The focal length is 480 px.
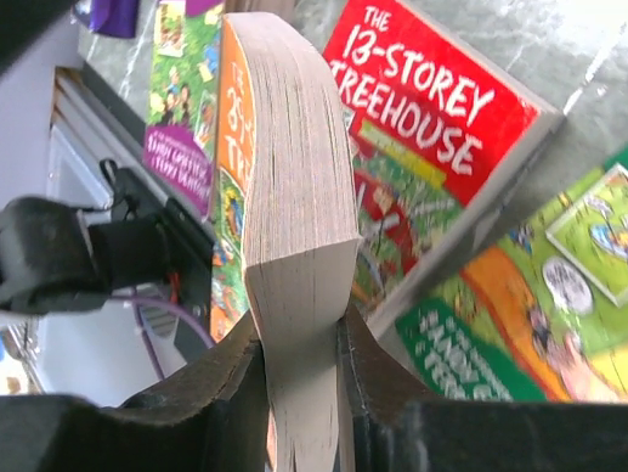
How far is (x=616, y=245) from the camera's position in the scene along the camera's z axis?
179mm

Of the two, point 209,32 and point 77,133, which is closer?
point 209,32

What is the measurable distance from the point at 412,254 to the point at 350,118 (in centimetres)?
8.5

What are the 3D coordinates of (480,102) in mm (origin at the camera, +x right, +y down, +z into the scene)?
(72, -58, 207)

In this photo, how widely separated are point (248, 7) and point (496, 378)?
0.826ft

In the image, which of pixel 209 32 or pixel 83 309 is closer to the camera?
pixel 209 32

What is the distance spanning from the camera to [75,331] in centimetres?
67.4

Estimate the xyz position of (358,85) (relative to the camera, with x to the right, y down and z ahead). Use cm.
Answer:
(2.5, -8.2, 26.2)

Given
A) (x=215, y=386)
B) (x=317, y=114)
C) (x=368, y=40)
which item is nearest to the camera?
(x=215, y=386)

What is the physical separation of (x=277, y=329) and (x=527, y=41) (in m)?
0.18

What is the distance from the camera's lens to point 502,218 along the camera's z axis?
234 millimetres

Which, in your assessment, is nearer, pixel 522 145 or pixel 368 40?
pixel 522 145

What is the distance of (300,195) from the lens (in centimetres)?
11.4

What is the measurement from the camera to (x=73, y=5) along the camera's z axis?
0.727 feet

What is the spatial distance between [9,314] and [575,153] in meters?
0.38

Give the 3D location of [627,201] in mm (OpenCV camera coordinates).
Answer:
(117, -13, 175)

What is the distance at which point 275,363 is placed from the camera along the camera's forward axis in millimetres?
128

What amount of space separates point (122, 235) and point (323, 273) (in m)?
0.34

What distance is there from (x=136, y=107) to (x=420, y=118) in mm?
337

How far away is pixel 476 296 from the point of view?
0.22 meters

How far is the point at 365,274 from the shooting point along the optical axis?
0.27 m

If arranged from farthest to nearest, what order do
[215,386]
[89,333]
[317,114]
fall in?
[89,333] → [317,114] → [215,386]

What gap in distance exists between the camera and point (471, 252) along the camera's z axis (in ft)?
0.80
